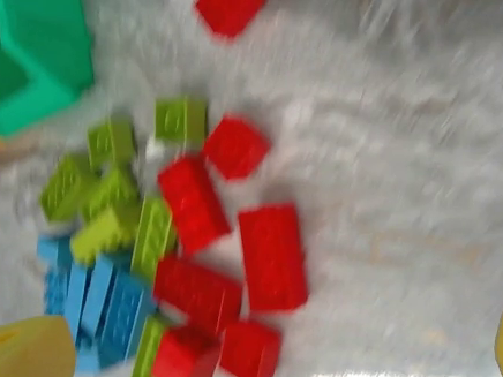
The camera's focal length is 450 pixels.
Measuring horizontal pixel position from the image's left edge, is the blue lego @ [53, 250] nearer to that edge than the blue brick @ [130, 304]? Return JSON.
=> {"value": "yes"}
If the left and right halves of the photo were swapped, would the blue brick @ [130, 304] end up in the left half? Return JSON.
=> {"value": "no"}
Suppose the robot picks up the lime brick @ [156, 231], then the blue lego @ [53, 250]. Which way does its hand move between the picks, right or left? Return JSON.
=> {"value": "left"}
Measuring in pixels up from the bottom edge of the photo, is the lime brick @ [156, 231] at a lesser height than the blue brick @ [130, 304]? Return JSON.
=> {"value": "no"}
